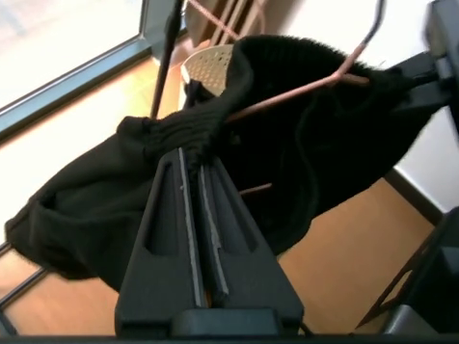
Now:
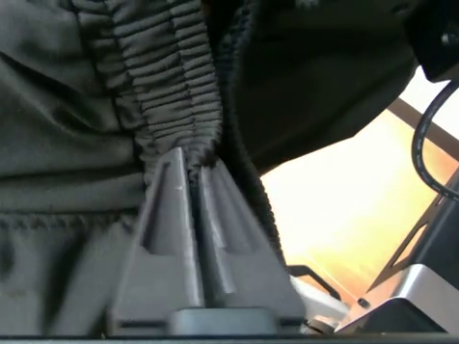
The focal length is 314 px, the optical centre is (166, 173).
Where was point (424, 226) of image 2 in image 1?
[408, 273]
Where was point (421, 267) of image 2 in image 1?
[407, 308]
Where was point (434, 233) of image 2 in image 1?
[418, 278]
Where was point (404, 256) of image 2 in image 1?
[391, 298]
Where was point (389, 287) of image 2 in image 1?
[378, 324]
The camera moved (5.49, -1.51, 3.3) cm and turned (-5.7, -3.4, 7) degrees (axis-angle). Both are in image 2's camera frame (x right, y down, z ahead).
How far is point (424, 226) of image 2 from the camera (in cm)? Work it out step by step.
Same point in image 1: (408, 273)
Lens distortion: too large to triangulate
Depth ~ 40.0 cm
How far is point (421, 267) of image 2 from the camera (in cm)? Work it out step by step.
Same point in image 1: (407, 308)
Lens distortion: too large to triangulate
Depth ~ 36.1 cm
